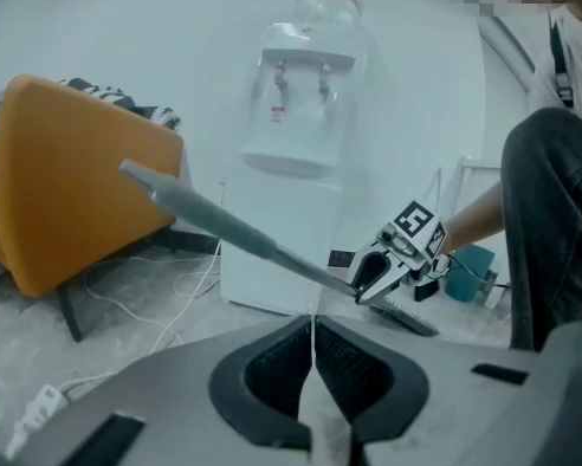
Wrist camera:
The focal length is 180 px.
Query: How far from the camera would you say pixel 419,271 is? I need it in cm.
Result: Looks like 24.7 centimeters.
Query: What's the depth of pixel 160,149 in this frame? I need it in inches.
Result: About 21.9 inches from the camera.
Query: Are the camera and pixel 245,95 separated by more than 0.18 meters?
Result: yep
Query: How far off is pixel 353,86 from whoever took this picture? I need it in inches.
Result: Maybe 14.2 inches.
